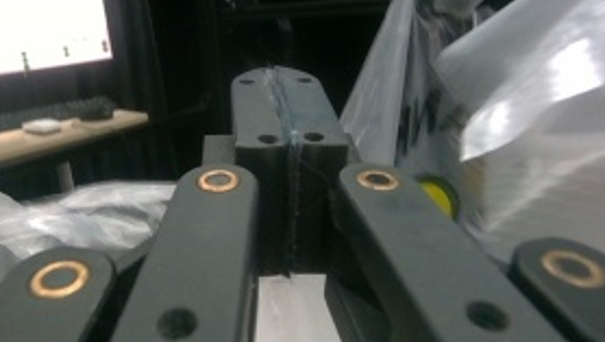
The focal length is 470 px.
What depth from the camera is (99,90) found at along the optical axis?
166.9 cm

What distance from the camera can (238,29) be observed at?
4.411 feet

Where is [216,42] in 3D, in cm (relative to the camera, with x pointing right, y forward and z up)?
(-23.8, 126.4, 35.4)

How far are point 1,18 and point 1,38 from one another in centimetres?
6.0

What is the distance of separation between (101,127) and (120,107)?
0.495 meters

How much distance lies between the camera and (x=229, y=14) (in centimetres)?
128.2

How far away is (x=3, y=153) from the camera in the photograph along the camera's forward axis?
107.2 centimetres

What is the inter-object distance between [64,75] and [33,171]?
0.621 metres

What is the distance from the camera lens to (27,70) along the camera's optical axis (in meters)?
1.423

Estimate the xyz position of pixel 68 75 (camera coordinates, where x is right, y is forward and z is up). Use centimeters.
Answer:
(-83.7, 158.6, 34.1)

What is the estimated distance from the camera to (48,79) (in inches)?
61.11

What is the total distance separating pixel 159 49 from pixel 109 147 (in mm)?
635

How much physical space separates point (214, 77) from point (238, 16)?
0.183 metres

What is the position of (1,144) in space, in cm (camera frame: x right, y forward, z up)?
(-79.7, 116.0, 6.7)

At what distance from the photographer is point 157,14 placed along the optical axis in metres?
1.696

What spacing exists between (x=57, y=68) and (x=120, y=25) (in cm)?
30.3

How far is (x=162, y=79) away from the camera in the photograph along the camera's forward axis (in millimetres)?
1766

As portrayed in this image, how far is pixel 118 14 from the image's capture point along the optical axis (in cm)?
164.7
